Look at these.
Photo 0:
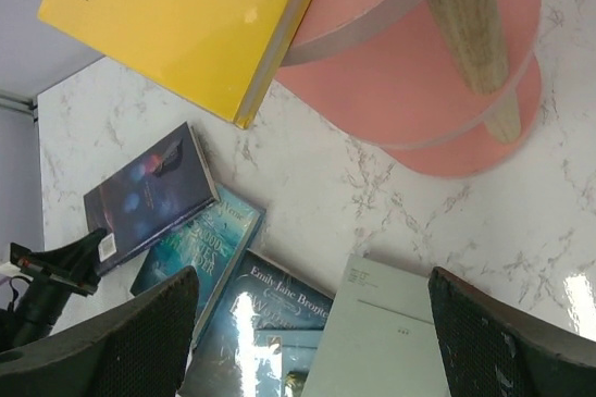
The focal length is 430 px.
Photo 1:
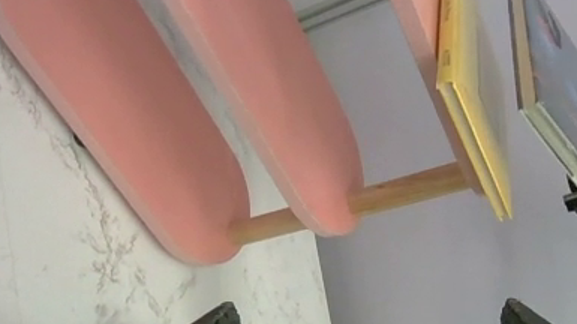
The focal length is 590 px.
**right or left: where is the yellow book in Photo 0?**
Left

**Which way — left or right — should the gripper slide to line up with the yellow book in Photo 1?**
Right

